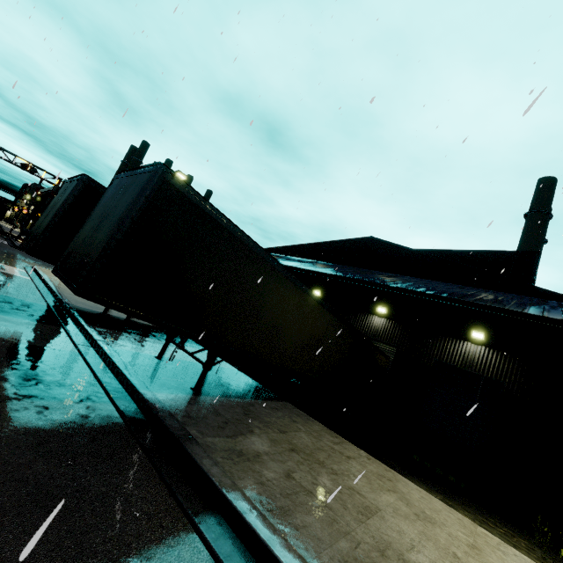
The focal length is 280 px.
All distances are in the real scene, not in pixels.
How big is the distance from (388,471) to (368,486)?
1.66 metres

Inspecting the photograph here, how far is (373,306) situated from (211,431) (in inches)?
575

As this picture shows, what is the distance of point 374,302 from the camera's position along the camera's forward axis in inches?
712

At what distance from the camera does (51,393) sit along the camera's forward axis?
16.3ft

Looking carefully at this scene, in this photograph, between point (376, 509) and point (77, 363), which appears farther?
point (77, 363)

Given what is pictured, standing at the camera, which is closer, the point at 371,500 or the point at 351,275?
the point at 371,500

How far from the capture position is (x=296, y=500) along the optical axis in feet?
13.9

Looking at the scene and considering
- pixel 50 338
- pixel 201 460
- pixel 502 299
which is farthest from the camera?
pixel 502 299

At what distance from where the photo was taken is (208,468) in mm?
4125

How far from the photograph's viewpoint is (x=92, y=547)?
268 centimetres

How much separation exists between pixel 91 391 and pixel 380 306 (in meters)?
15.7

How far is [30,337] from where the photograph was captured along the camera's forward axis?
7.06m

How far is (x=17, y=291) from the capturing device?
10961 mm

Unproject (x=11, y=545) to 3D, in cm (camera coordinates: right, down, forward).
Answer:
(-233, 228, 243)

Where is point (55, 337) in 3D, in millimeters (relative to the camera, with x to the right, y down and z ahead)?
(-6222, 1540, 7762)

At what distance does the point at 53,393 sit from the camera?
16.4ft

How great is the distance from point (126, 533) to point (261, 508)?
1.63 m

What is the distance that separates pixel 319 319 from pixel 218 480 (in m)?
6.84

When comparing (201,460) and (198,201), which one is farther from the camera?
(198,201)

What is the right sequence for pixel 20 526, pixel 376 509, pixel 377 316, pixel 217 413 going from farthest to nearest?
pixel 377 316
pixel 217 413
pixel 376 509
pixel 20 526

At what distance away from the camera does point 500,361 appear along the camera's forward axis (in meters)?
13.3

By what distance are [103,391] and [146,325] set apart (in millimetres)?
7886

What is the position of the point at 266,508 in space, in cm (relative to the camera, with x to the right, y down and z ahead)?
(-20, 307, 379)
